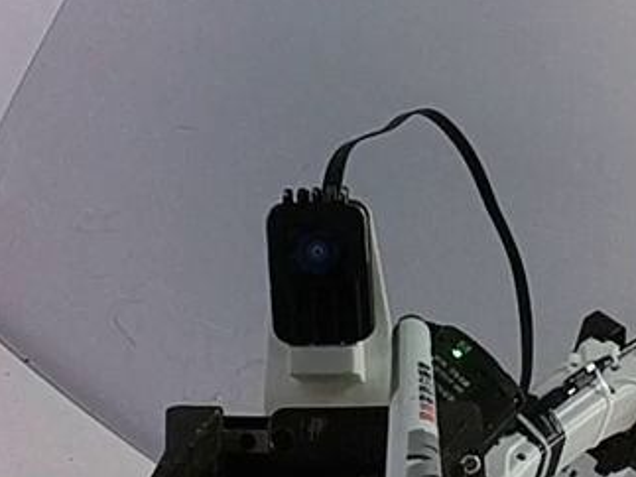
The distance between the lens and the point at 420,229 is 74.1 centimetres.
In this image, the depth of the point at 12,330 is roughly 86.2 centimetres.
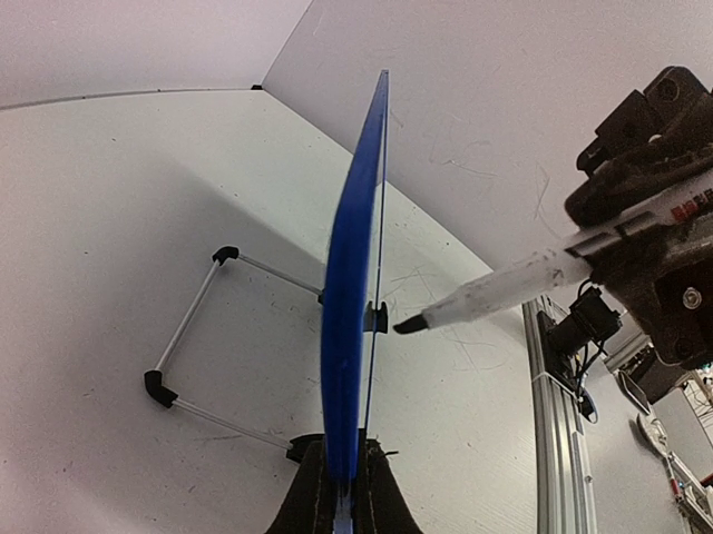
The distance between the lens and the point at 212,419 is 21.2 centimetres.
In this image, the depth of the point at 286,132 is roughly 64.0 centimetres.
